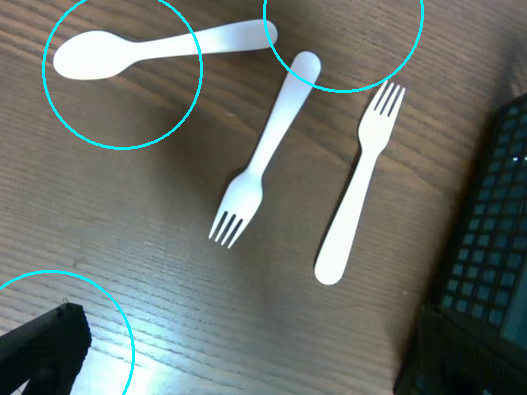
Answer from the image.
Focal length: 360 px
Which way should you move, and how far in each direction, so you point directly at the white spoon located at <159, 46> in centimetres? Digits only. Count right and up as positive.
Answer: -6.5, 5.7
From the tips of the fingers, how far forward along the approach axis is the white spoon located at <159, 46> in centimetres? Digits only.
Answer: 20.7
